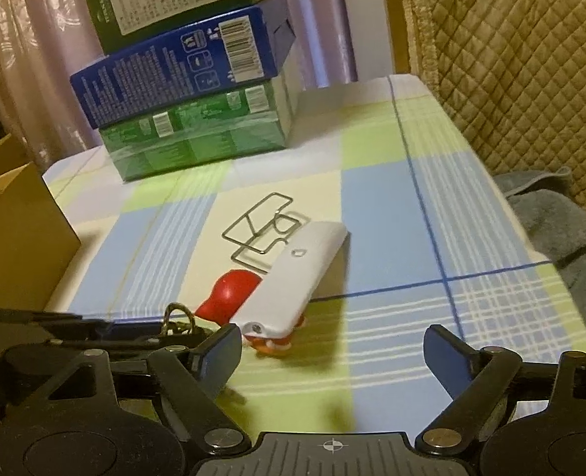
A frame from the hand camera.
The distance between the lens and the spot at pixel (x=119, y=230) is 43.3 cm.
From the camera, the spot at pixel (x=551, y=98) is more distant than the spot at pixel (x=212, y=8) by 15.7 cm.
Between the spot at pixel (x=344, y=238) and the spot at pixel (x=142, y=170), the greater distance from the camera belongs to the spot at pixel (x=142, y=170).
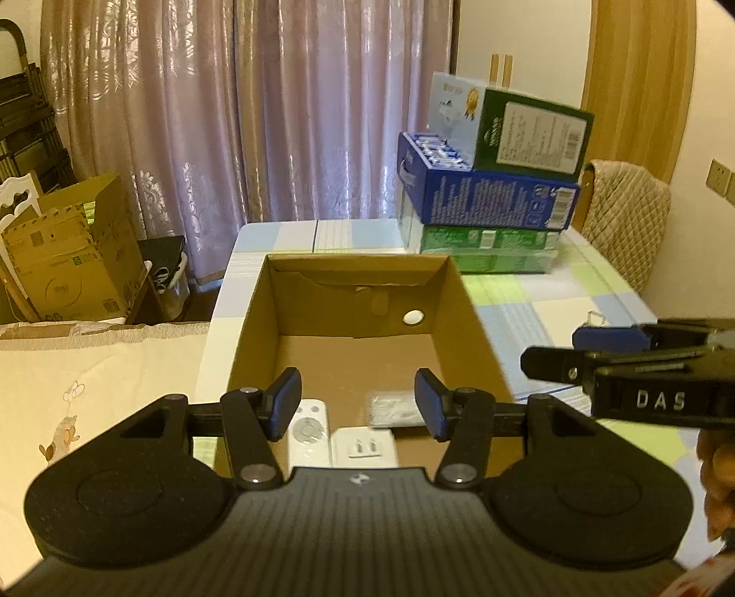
The distance between the lens and the spot at pixel (x=234, y=189) is 143.4 cm.
From the camera, the spot at pixel (x=603, y=109) is more distant than the spot at pixel (x=262, y=368) by 23.7 cm.
Between the spot at pixel (x=316, y=226) and the spot at pixel (x=268, y=76), the greater distance from the camera belongs to the spot at pixel (x=268, y=76).
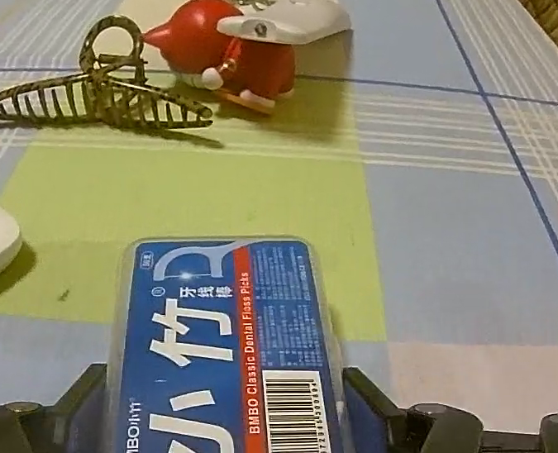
The distance between the lens and the spot at pixel (x=501, y=16) is 42.7 cm.
From the camera, the spot at pixel (x=458, y=17) is more distant than the spot at pixel (x=182, y=330) by 28.1 cm.
Between the spot at pixel (x=437, y=380) and the spot at pixel (x=50, y=206), the greater distance from the camera belongs to the spot at pixel (x=50, y=206).
